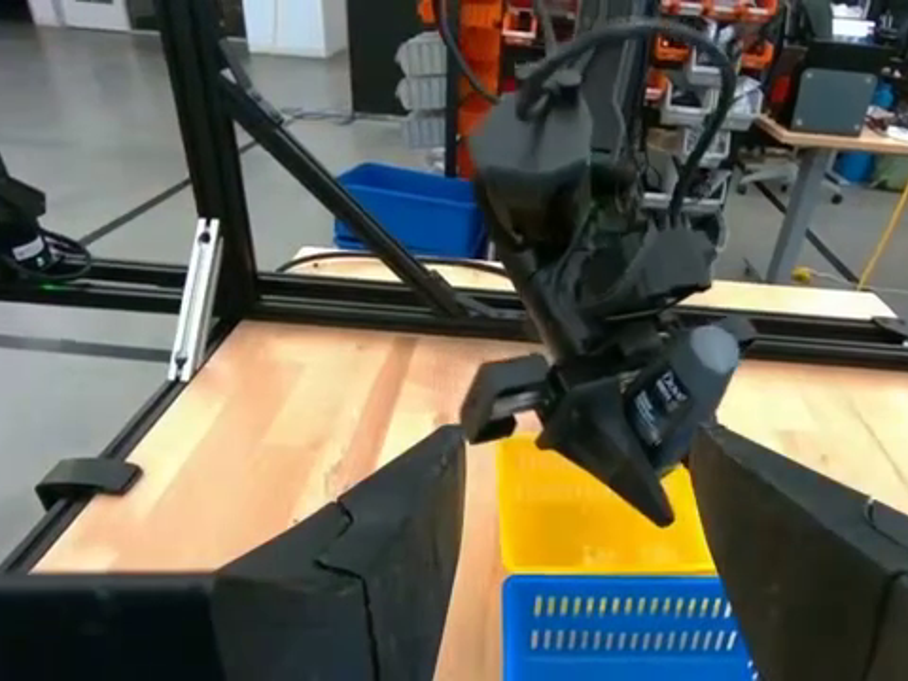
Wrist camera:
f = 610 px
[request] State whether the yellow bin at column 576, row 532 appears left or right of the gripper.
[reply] Right, that's it.
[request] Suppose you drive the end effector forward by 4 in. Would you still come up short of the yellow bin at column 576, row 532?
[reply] Yep
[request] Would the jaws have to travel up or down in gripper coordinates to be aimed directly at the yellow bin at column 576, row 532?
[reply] The gripper should go down.
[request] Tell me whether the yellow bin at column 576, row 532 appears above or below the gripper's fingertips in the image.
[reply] The yellow bin at column 576, row 532 appears below the gripper's fingertips in the image.
